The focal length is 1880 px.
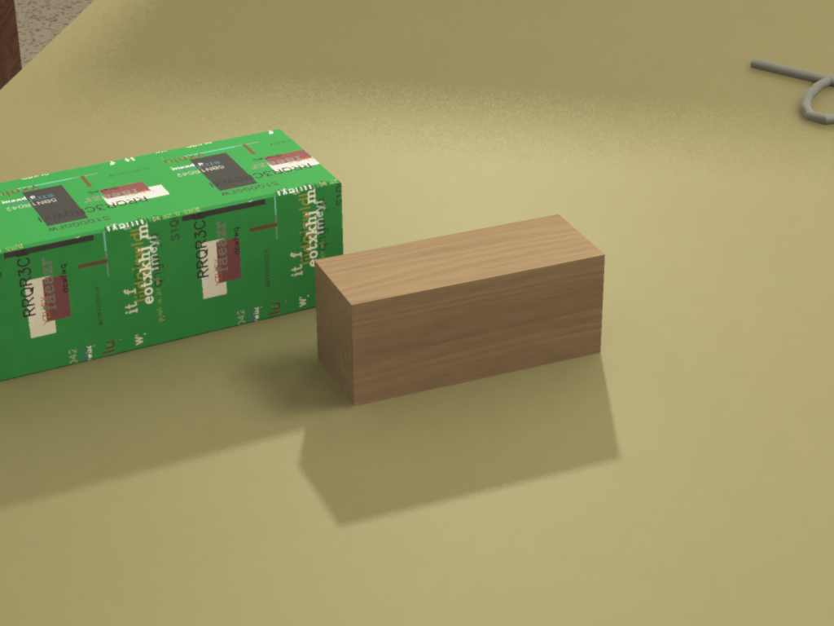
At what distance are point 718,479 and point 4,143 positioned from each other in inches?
12.96

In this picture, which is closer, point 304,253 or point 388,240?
point 304,253

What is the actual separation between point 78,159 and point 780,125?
0.26 m

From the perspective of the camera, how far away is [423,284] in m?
0.53

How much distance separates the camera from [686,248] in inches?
24.53

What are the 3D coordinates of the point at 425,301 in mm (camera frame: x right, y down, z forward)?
(2, -3, 529)

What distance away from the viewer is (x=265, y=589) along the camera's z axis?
1.505 ft

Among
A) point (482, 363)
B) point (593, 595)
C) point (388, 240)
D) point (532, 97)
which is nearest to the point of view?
point (593, 595)

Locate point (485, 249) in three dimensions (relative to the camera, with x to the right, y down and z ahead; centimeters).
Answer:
(2.0, -1.8, 54.9)

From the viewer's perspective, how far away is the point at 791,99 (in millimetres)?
739

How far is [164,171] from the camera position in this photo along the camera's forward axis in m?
0.58

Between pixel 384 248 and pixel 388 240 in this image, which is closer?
pixel 384 248

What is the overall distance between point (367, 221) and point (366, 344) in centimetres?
12.3

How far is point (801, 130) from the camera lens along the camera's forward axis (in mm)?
711

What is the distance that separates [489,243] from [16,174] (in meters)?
0.21

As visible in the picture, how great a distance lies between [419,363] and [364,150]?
0.18m

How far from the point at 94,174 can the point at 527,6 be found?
315 millimetres

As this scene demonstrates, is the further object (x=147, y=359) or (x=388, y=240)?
(x=388, y=240)

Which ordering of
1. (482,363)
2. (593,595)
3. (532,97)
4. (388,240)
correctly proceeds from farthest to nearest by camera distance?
1. (532,97)
2. (388,240)
3. (482,363)
4. (593,595)

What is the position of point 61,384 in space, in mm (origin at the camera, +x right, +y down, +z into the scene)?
(-103, 21, 547)

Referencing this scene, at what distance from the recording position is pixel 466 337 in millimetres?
540

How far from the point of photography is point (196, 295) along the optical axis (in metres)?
0.56

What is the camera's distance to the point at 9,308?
53.9 cm
